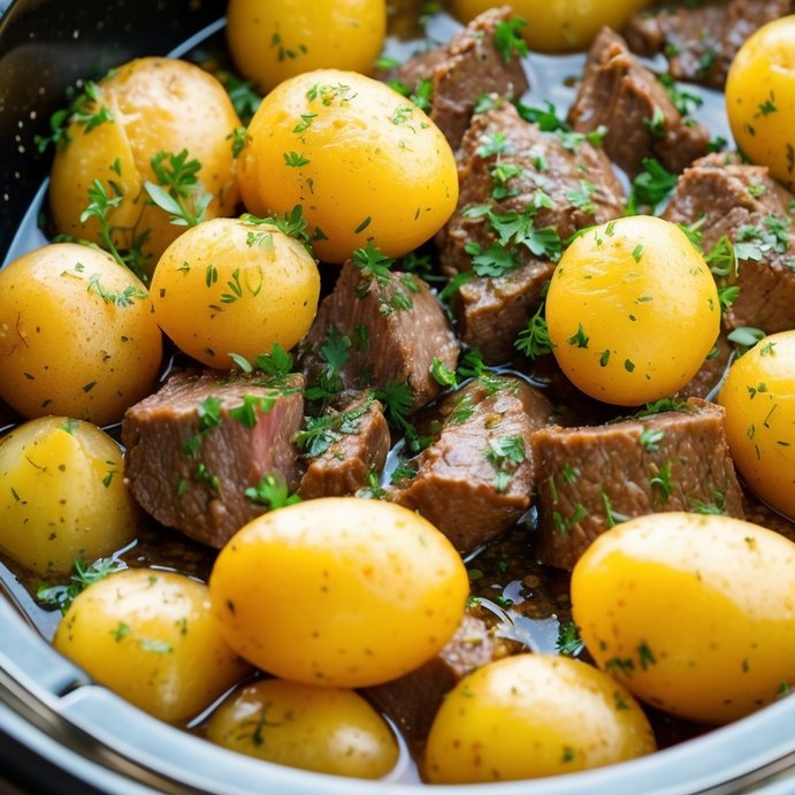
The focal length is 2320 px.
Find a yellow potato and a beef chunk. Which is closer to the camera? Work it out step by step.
Yellow potato: pixel (705, 612), depth ≈ 48.2 cm
Beef chunk: pixel (519, 218), depth ≈ 58.1 cm
Depths: 48.2 < 58.1
Answer: yellow potato
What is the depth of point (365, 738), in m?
0.49
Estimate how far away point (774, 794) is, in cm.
43.8
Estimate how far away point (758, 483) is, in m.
0.55
